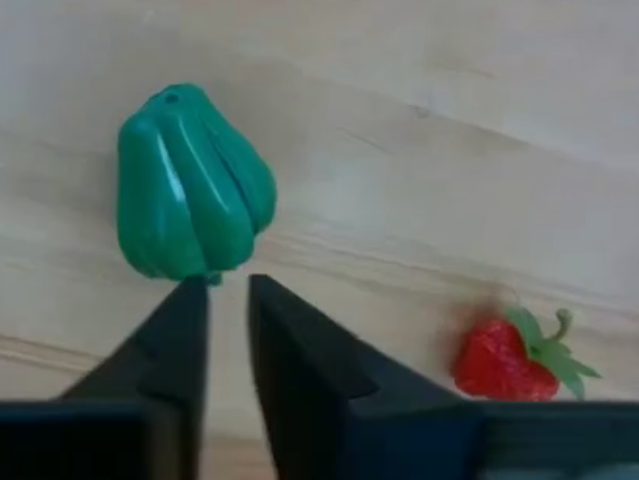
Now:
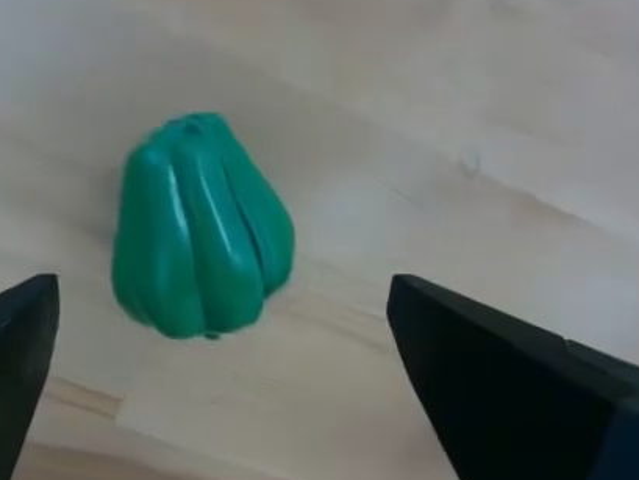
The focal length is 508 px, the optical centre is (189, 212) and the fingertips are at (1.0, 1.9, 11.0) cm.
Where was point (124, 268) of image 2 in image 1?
[127, 227]
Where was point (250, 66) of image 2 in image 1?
[217, 44]
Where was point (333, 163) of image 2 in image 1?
[303, 121]
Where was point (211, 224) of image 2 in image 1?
[200, 177]
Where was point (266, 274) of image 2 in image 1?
[253, 215]
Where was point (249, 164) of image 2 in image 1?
[226, 124]
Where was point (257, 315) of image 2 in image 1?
[250, 252]
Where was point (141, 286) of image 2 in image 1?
[144, 238]
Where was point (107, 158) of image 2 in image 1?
[101, 144]
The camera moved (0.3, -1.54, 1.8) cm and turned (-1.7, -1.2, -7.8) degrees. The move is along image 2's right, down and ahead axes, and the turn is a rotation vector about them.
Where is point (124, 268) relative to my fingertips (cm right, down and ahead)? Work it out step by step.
Same point in image 1: (127, 227)
Lens distortion: small
Corrected for the turn = (127, 227) rotated by (1.7, 1.2, 7.8) degrees = (137, 204)
Parallax in y = 204 - 268 = -64 px
Pixels from centre = 204 - 212 = -8 px
Depth = (focal length * move down - pixels from centre * move ahead) / parallax = (508 * (-1.54) - (-8) * 1.8) / (-64) = (-782.32 - (-14.4)) / (-64) = -767.92 / (-64) = 12.0 cm
Right of the camera = (x - centre x) * depth / focal length = (124 - 189) * 12.0 / 508 = -1.5 cm
Down from the camera = (y - centre y) * depth / focal length = (268 - 212) * 12.0 / 508 = 1.3 cm
From the fingertips = (right, down, depth) - fingertips = (-1.5, 1.3, 12.0) - (1.0, 1.9, 11.0) = (-2.5, -0.6, 1.0) cm
Between the fingers? maybe
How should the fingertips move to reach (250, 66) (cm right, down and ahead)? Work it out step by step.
Same point in image 1: (217, 44)
Lens distortion: small
Corrected for the turn = (217, 44) rotated by (1.7, 1.2, 7.8) degrees = (252, 33)
Parallax in y = 33 - 66 = -33 px
Pixels from centre = 33 - 212 = -179 px
Depth = (focal length * move down - pixels from centre * move ahead) / parallax = (508 * (-1.54) - (-179) * 1.8) / (-33) = (-782.32 - (-322.2)) / (-33) = -460.12 / (-33) = 13.9 cm
Right of the camera = (x - centre x) * depth / focal length = (250 - 189) * 13.9 / 508 = 1.7 cm
Down from the camera = (y - centre y) * depth / focal length = (66 - 212) * 13.9 / 508 = -4.0 cm
From the fingertips = (right, down, depth) - fingertips = (1.7, -4.0, 13.9) - (1.0, 1.9, 11.0) = (0.7, -5.9, 2.9) cm
Between the fingers? no
